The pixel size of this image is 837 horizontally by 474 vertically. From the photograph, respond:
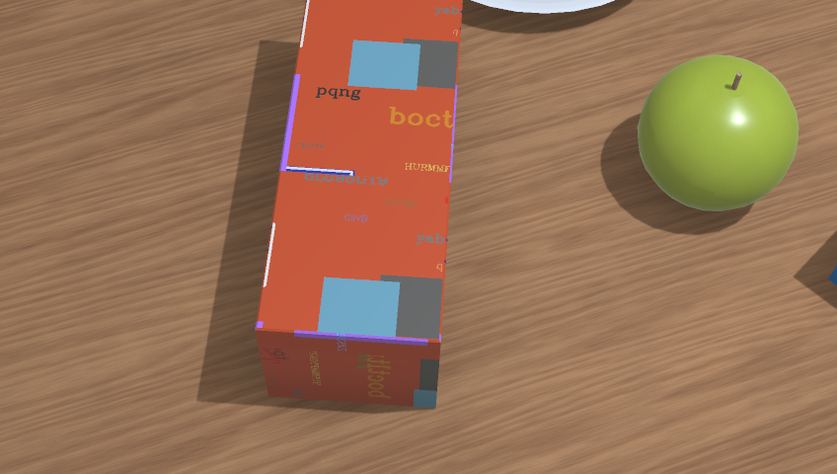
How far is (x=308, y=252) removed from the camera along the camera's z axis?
503mm

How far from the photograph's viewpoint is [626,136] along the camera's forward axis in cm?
61.8

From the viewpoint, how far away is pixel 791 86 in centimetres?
63.7

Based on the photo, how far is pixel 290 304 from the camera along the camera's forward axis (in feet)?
1.607

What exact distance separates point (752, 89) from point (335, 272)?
20.7 centimetres

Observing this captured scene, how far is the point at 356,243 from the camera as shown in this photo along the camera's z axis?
1.658ft

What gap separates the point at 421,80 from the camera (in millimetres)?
551

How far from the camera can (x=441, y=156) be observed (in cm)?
52.9

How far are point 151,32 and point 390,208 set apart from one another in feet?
0.687

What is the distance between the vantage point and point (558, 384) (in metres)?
0.545

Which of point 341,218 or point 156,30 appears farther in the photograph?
point 156,30

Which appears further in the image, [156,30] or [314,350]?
[156,30]

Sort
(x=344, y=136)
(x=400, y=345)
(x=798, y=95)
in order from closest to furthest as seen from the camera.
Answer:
(x=400, y=345), (x=344, y=136), (x=798, y=95)

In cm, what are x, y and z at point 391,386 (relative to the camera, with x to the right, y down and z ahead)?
(-1.2, 6.4, 52.1)

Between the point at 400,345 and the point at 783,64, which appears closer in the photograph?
the point at 400,345

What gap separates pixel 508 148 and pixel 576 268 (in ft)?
0.246

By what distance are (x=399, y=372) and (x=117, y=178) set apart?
0.611 feet

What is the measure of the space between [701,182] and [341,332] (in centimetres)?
18.4

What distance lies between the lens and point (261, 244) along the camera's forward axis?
581mm

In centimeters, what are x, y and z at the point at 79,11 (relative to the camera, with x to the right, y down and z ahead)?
(-18.1, -12.1, 65.4)

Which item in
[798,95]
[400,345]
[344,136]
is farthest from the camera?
[798,95]

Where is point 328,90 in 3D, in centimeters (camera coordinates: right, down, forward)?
(-4.0, -6.6, 54.7)

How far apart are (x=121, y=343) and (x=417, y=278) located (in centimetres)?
14.7
